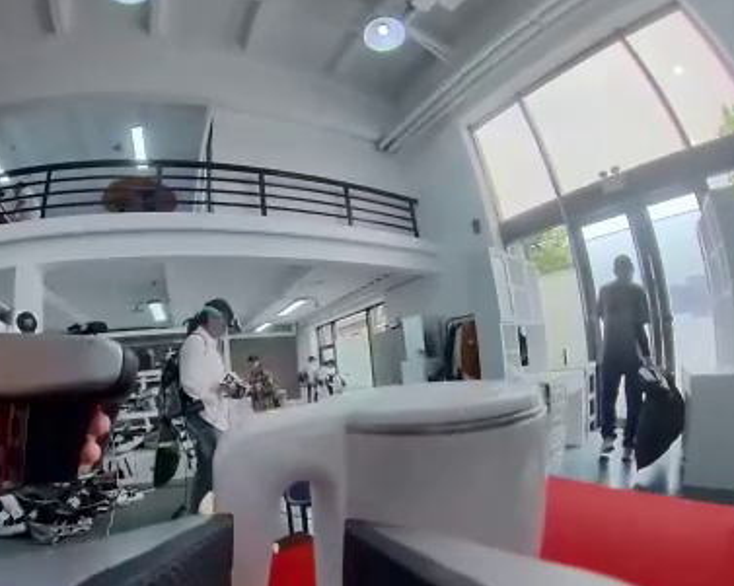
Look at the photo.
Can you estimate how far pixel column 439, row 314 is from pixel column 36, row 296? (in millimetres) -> 4354 millimetres
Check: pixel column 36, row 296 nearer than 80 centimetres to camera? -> No
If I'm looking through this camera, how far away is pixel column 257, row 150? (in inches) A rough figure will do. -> About 136 inches from the camera.
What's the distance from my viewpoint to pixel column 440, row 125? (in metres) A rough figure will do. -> Its depth is about 4.05 metres.
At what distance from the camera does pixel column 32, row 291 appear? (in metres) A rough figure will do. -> Around 1.52 metres.
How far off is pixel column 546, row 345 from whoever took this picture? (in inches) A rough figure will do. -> About 106 inches from the camera.
